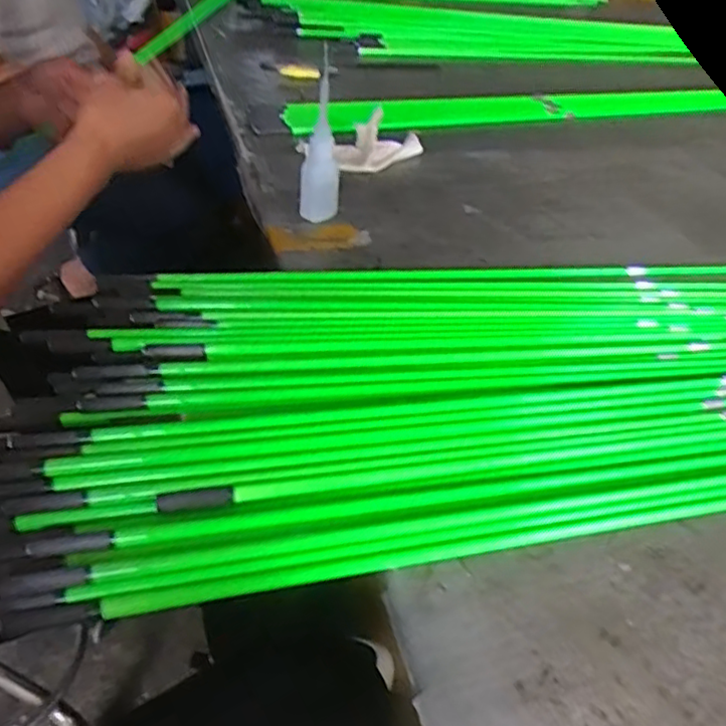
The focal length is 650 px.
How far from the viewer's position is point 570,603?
318mm

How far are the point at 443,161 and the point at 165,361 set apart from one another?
422 millimetres

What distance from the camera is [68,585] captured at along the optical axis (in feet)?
0.949

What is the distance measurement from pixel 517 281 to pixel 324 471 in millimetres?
264

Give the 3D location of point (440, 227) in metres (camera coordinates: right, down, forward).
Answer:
(0.072, -0.126, 0.604)

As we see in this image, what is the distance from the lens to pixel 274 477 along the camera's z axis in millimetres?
345

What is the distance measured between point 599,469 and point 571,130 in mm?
577

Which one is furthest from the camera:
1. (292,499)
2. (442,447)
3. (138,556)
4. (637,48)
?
(637,48)

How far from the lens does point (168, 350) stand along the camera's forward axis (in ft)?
1.370

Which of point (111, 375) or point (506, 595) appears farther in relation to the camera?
point (111, 375)

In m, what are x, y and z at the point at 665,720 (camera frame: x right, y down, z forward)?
(0.129, 0.153, 0.279)

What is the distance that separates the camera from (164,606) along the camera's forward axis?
295 millimetres

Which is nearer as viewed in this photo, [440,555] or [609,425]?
[440,555]

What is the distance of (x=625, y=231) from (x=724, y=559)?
0.375 meters

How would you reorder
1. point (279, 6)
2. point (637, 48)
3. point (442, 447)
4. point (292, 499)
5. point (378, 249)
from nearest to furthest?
point (292, 499), point (442, 447), point (378, 249), point (279, 6), point (637, 48)

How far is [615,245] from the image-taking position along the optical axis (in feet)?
2.016

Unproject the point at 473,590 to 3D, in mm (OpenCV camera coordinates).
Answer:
(54, 111, 317)

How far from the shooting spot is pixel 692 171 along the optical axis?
29.02 inches

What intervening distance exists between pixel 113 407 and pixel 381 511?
16.7cm

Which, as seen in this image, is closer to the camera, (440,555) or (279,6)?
(440,555)

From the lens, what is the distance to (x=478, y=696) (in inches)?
10.91

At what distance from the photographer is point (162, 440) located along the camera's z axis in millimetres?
350

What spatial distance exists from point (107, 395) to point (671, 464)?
0.336 meters
